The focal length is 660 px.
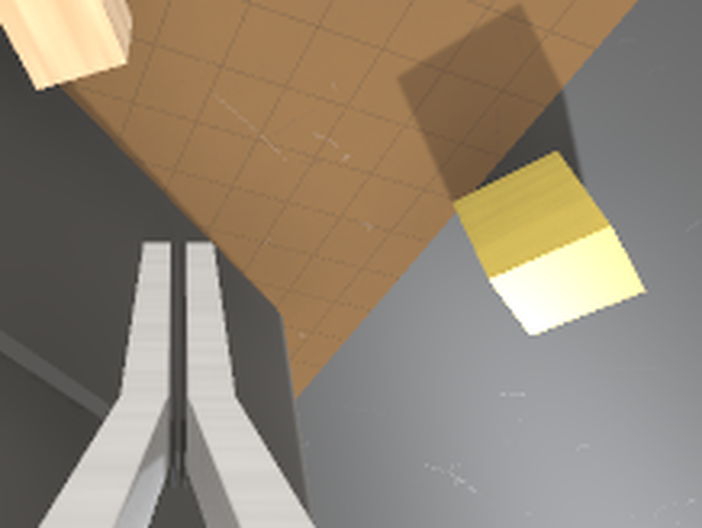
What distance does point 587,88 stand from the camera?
0.651 feet

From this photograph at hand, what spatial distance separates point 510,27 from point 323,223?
0.078 m

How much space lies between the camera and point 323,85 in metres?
0.178

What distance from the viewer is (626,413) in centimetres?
33.7

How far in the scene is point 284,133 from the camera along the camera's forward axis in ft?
0.613

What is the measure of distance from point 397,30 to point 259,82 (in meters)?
0.037

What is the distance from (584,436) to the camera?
34.7 centimetres

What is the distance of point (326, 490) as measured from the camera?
35.7 cm

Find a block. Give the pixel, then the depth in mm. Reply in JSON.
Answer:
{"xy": [66, 11], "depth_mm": 125}

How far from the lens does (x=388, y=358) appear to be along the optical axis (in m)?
0.279

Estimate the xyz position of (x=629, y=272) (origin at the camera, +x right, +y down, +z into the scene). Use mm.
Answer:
(72, 1, 206)

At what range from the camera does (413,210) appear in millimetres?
219

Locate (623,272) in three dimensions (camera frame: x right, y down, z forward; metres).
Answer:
(0.070, 0.001, 0.205)
